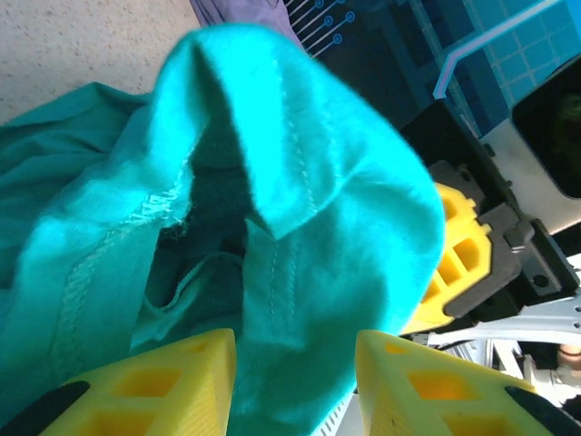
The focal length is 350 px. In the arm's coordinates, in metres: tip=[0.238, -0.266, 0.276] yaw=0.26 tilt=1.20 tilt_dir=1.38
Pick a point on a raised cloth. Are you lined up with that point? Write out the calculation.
Raised cloth: at (300, 136)
Spot straight below the gripper: (239, 355)
Gap right in the image ≈ -0.039 m (measured parallel to the ground, though from here the point appears right of the landing spot)
Gap up in the image ≈ 0.026 m
Image right, in the arm's axes = (cos(yaw), sin(yaw)) = (cos(0.26), sin(0.26)) = (0.966, 0.257)
Image up, in the arm's axes = (-sin(yaw), cos(yaw)) = (-0.257, 0.966)
Move = gap right · image right + gap up · image up = -0.039 · (0.966, 0.257) + 0.026 · (-0.257, 0.966) = (-0.044, 0.015) m
Target = tip + move = (0.238, -0.266) + (-0.044, 0.015) = (0.194, -0.251) m
Distance to move = √((-0.044)² + 0.015²) = 0.046 m
Lined up (within 0.02 m)? 0.046 ≥ 0.02, so no
